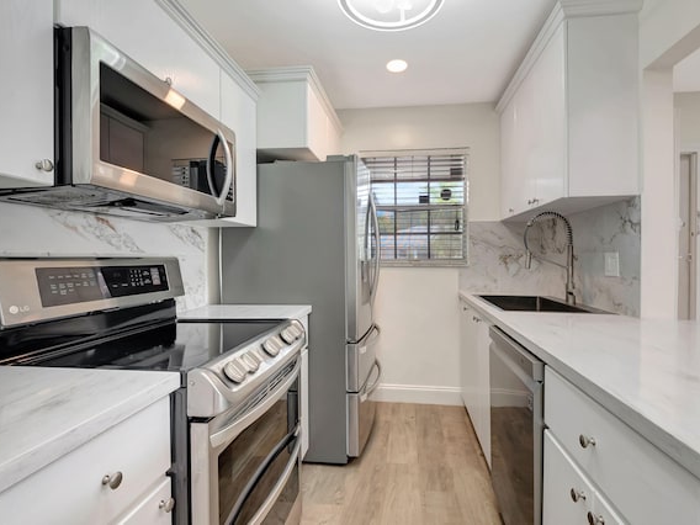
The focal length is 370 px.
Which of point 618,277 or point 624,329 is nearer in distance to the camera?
point 624,329

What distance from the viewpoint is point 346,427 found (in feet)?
6.77

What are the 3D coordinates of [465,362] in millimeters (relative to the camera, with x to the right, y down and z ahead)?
(851, 740, 2657)

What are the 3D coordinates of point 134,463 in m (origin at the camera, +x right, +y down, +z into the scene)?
(-0.42, 0.40, 0.75)

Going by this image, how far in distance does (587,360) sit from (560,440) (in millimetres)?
246

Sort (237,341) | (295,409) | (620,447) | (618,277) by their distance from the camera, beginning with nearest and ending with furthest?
(620,447) < (237,341) < (295,409) < (618,277)

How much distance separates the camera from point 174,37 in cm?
137

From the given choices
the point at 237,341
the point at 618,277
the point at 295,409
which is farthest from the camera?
the point at 618,277

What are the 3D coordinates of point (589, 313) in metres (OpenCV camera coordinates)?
(1.20, 0.26, 1.78)

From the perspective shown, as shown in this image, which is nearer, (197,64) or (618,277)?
(197,64)

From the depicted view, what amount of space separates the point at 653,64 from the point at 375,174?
1.94 metres

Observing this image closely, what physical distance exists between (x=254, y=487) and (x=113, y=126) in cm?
113

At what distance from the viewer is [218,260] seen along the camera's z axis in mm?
2209

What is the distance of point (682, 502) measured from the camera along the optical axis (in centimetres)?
54

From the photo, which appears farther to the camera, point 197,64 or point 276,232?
point 276,232

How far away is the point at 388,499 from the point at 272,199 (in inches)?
66.5

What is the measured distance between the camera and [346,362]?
206cm

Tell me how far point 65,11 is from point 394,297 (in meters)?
2.54

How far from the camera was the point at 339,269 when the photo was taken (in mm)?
2051

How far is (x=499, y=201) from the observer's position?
9.55 feet

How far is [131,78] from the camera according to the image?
3.53 ft

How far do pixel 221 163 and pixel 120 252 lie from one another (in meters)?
0.53

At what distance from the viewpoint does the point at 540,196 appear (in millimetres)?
2020
